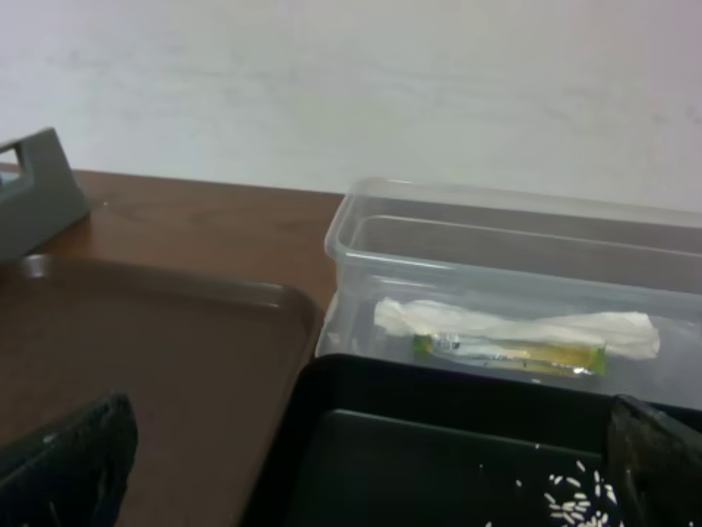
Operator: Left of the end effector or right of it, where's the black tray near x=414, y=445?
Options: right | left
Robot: right
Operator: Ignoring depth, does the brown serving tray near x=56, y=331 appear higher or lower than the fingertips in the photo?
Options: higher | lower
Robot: higher
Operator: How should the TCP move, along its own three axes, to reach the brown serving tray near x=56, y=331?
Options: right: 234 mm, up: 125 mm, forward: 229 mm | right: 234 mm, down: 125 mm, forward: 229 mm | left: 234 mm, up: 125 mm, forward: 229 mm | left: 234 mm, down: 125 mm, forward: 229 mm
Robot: left: 234 mm, down: 125 mm, forward: 229 mm
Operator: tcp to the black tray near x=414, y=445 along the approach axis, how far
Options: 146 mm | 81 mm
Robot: 146 mm
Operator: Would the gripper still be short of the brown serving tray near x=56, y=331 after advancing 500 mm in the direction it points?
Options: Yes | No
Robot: No
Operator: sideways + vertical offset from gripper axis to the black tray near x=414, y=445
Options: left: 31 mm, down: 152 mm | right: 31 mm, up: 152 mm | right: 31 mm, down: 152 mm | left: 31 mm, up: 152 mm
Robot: right: 31 mm, down: 152 mm
